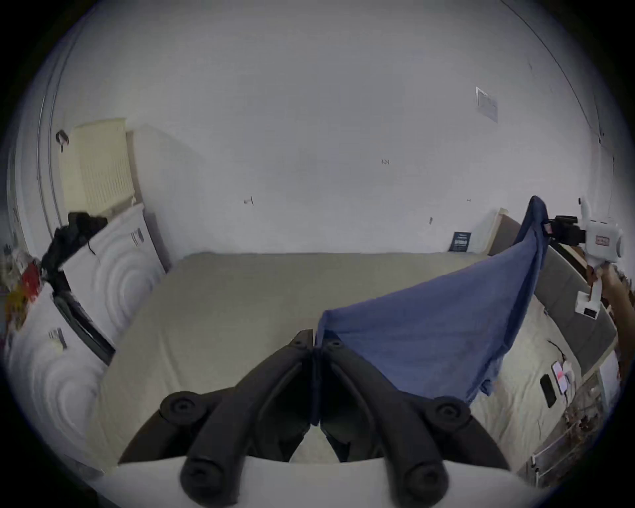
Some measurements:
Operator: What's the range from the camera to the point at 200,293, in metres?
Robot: 0.656 m
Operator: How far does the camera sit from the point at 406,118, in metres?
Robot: 0.645 m
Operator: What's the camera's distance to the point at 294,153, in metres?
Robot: 0.728 m
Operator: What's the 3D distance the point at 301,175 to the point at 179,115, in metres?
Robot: 0.693 m
